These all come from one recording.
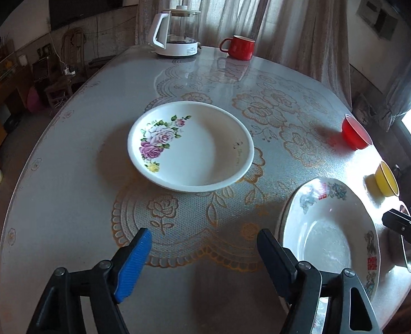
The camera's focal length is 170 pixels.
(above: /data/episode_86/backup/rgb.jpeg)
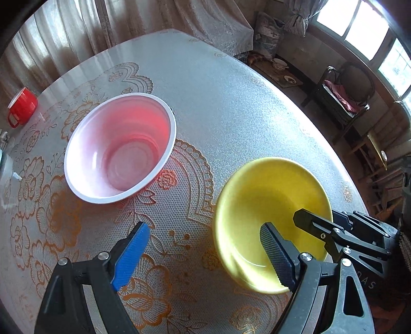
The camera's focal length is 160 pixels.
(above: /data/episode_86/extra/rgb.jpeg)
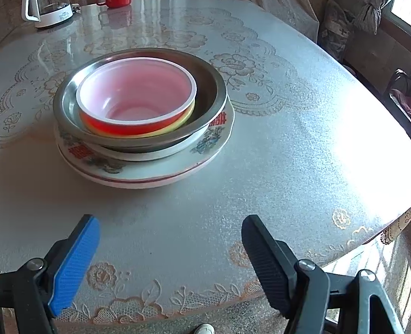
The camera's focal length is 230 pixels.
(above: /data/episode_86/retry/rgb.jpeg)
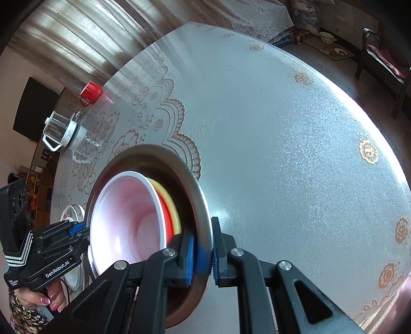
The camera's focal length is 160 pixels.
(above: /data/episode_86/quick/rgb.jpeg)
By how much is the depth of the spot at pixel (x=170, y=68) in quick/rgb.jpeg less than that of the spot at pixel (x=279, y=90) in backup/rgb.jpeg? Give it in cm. 12.9 centimeters
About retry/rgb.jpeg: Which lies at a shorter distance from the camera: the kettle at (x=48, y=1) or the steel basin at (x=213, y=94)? the steel basin
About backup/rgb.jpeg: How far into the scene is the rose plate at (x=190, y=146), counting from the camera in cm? 22.1 centimeters
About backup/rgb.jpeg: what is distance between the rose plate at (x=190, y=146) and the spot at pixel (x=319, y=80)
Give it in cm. 179.0 centimeters
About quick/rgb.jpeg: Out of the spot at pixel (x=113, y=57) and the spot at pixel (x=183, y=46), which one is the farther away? the spot at pixel (x=113, y=57)
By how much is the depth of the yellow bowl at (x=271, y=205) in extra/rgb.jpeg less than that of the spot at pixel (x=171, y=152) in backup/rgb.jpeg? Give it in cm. 5.6 centimeters
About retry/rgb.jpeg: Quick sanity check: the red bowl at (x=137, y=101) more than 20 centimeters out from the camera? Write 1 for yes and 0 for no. 1
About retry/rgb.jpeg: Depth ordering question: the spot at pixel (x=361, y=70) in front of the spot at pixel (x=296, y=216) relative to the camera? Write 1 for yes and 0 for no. 0
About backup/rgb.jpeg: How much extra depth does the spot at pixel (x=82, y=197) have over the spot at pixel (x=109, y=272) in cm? 9.8 centimeters
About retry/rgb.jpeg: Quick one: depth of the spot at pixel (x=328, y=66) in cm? 45.4 centimeters
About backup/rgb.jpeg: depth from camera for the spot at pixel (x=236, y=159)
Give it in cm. 21.6 centimeters
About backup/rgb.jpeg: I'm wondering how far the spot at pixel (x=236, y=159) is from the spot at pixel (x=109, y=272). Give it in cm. 18.7 centimeters
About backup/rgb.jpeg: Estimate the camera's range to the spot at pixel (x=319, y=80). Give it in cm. 127.0 centimeters
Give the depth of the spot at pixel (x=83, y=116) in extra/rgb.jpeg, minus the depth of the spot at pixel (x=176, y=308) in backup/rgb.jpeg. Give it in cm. 8.2 centimeters
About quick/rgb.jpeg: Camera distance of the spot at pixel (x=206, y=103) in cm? 19.6 centimeters
